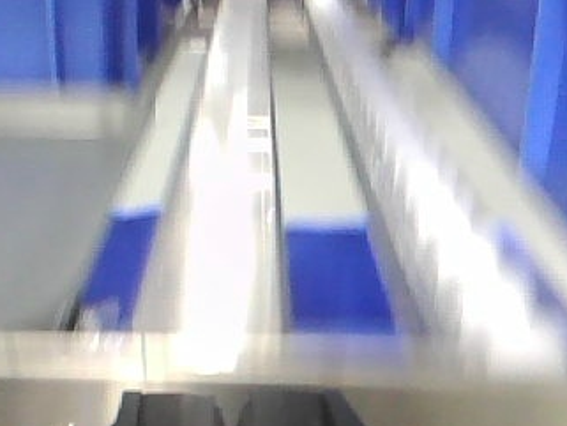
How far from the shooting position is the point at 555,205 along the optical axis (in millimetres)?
330

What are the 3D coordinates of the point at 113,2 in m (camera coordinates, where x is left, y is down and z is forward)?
(0.081, -0.101, 0.417)

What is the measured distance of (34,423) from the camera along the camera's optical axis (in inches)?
6.81

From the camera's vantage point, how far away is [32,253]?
0.287 meters

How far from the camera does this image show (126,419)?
100mm

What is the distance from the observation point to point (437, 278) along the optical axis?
0.300 metres

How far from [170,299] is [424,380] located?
0.324 feet

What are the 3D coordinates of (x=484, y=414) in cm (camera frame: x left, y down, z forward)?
(-4.0, 4.0, 17.7)

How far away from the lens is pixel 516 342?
0.803 feet

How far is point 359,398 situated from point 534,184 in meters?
0.176

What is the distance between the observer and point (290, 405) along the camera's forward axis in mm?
109

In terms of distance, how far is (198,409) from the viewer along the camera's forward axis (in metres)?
0.106

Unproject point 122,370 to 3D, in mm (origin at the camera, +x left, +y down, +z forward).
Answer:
(35, 34, 187)

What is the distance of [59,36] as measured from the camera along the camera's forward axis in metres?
0.416
